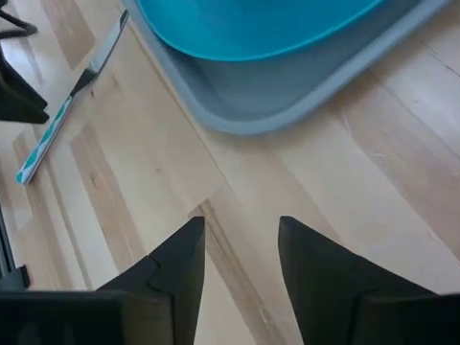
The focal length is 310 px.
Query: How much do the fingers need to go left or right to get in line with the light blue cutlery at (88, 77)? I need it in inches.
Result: left 5.8 inches
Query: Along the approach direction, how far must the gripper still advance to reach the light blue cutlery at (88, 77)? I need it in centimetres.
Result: approx. 26.3 centimetres
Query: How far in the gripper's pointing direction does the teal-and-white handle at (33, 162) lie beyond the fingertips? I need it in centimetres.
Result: approx. 24.6 centimetres
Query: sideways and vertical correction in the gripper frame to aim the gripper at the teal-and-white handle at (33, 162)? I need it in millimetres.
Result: left 219 millimetres, down 59 millimetres
